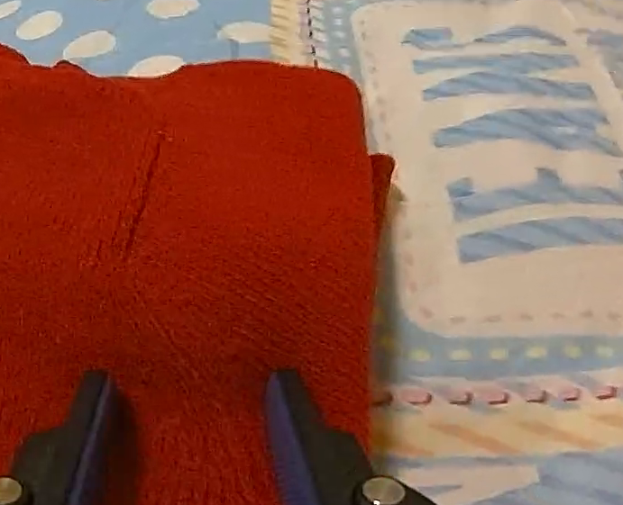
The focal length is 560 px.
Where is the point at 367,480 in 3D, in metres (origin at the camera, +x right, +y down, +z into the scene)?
(0.010, 0.035, 0.082)

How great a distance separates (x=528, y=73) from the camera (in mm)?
259

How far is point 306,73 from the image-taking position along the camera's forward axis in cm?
19.9

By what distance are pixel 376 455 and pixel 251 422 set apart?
0.165ft

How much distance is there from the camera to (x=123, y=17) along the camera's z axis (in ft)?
0.95

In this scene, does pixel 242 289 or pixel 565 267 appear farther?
pixel 565 267

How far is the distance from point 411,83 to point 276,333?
0.551ft

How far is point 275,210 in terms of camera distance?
0.15 metres

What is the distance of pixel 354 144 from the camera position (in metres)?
0.18

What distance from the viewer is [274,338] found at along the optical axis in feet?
0.43

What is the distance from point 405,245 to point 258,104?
7.1 centimetres

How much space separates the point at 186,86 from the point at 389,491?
0.514 ft

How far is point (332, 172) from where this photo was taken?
0.547 ft

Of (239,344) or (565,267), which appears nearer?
(239,344)

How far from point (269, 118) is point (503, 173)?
0.334ft

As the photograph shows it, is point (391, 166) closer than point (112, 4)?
Yes

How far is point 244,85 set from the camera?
0.628 feet

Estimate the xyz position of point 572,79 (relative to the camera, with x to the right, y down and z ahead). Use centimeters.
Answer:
(14.1, -8.7, 25.8)

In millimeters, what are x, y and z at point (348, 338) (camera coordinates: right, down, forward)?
(9, 21, 134)

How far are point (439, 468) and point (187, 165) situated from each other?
11.7cm

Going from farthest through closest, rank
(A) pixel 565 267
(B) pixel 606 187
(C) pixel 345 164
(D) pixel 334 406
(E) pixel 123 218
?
(B) pixel 606 187 > (A) pixel 565 267 > (C) pixel 345 164 > (E) pixel 123 218 > (D) pixel 334 406

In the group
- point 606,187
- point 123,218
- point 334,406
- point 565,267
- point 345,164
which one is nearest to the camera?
point 334,406

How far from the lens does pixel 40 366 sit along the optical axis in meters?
0.12
